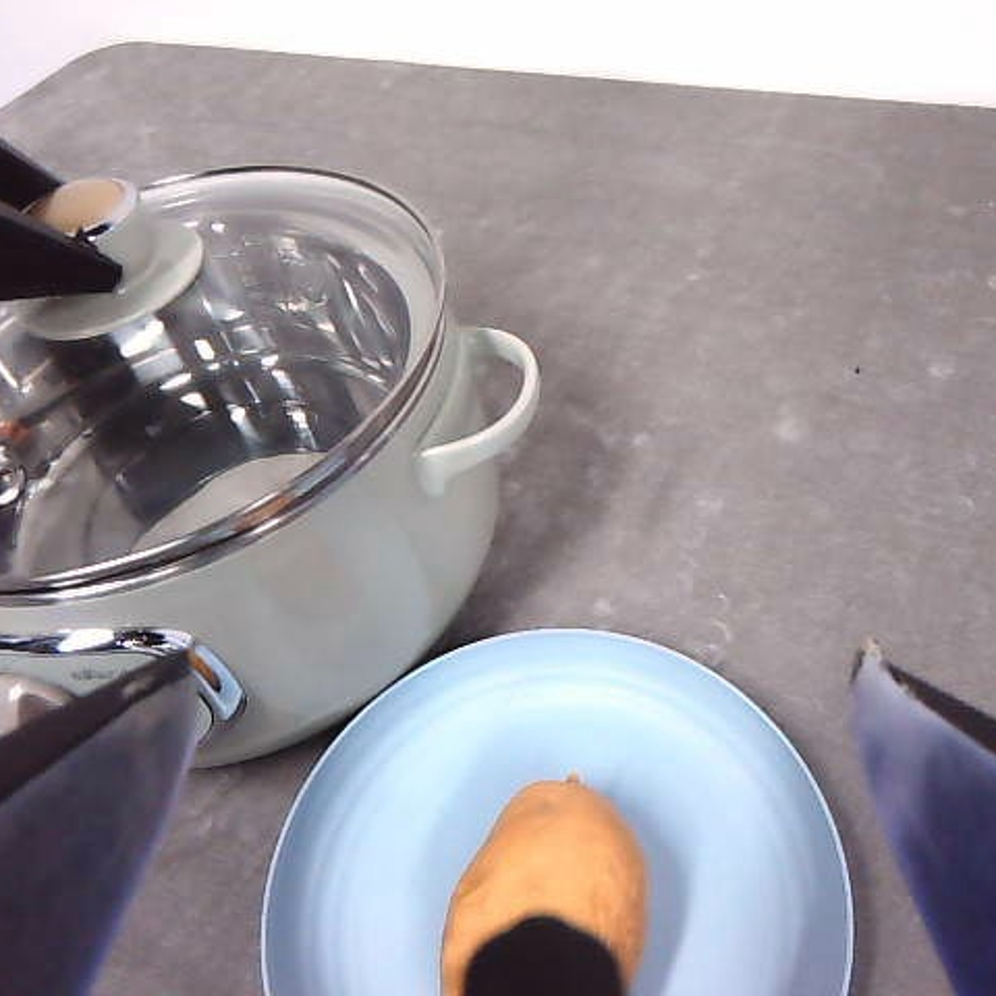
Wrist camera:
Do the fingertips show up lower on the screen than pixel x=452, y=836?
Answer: No.
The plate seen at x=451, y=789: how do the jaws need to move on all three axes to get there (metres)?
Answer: Left by 0.029 m; down by 0.169 m; forward by 0.186 m.
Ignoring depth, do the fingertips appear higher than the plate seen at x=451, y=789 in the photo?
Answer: Yes.
